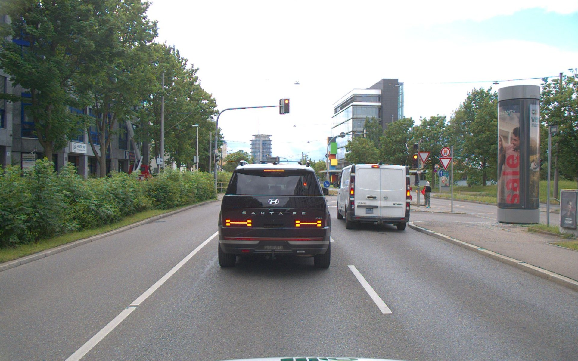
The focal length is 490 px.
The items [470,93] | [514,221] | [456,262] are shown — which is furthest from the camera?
[470,93]

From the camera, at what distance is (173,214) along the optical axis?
20995 mm

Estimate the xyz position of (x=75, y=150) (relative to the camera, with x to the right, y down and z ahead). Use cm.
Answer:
(-1625, -192, 3618)

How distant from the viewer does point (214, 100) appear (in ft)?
202

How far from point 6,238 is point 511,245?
10611 mm

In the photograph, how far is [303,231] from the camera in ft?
24.0

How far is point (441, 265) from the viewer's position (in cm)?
880

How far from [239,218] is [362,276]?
214 centimetres

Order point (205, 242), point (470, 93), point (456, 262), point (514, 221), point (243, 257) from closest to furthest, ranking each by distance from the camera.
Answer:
point (243, 257) → point (456, 262) → point (205, 242) → point (514, 221) → point (470, 93)

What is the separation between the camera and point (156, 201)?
70.0 feet

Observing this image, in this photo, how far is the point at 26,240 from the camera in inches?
415

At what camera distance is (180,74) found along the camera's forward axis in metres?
48.5

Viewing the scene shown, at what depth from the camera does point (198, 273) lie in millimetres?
7825

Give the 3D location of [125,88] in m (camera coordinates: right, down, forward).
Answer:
(-10.79, -5.42, 31.10)

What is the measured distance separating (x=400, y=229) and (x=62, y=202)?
9.58 metres

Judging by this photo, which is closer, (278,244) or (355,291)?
(355,291)

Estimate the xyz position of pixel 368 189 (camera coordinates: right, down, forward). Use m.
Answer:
(2.21, 0.34, 14.32)

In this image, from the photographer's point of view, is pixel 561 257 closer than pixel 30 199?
Yes

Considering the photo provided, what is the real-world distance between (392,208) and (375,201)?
21.0 inches

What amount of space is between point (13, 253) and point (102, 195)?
5569mm

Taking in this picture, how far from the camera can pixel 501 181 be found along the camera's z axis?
1818 cm

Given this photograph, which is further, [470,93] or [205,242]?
[470,93]

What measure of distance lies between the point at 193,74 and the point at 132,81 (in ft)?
85.1
